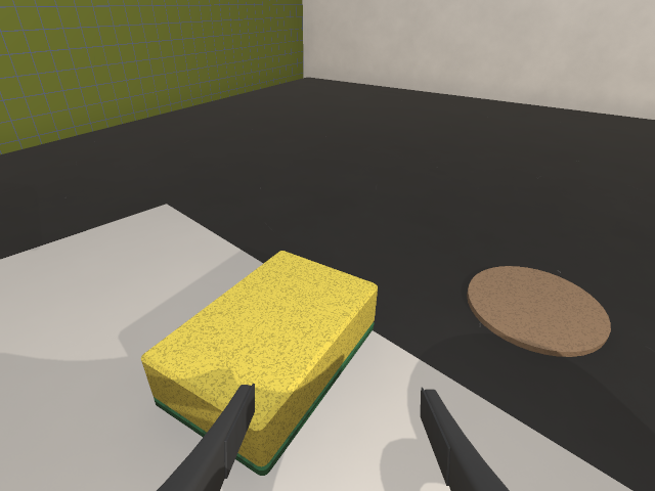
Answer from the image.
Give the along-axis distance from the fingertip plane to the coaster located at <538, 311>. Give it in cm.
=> about 11.3 centimetres
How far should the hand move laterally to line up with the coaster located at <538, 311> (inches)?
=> 5.2 inches right
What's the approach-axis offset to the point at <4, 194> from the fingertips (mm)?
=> about 252 millimetres
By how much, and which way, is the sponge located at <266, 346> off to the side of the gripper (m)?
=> 0.033 metres left
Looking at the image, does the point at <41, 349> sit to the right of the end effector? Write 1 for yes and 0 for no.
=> 0
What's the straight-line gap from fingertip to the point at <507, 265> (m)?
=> about 0.215 metres
